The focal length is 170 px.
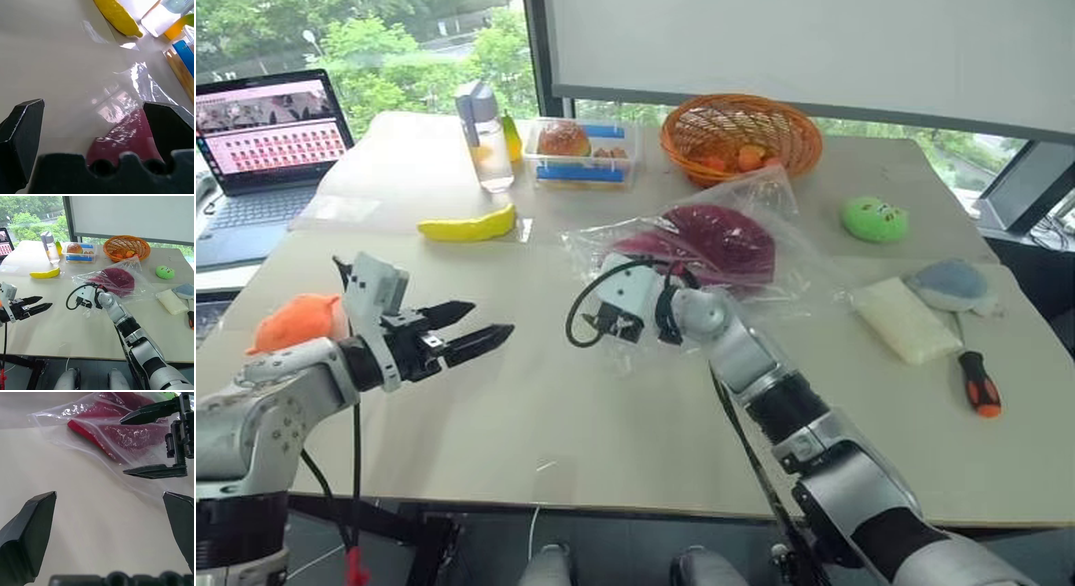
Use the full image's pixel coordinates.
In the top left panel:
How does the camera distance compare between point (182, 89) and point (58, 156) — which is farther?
point (182, 89)

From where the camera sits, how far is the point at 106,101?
18.9cm

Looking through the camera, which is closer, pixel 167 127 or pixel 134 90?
pixel 167 127

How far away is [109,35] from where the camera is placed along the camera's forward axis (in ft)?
0.88

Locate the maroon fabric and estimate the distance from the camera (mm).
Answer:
[127, 138], 168 mm

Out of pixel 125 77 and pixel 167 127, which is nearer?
pixel 167 127

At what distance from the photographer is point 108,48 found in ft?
0.82

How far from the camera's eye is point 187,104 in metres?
0.34

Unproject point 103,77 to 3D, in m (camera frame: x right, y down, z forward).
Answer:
(0.007, -0.024, 0.209)

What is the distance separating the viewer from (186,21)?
0.39 meters

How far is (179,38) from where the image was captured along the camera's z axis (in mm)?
346

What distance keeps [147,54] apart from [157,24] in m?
0.08

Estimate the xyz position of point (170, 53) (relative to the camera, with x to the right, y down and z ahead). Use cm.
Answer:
(15.4, -9.1, 36.5)

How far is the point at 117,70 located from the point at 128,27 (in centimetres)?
10.1

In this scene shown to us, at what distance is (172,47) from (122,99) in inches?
8.76

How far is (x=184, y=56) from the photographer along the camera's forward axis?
34.0 centimetres

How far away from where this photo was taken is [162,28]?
361 mm

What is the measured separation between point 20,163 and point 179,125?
0.212 ft
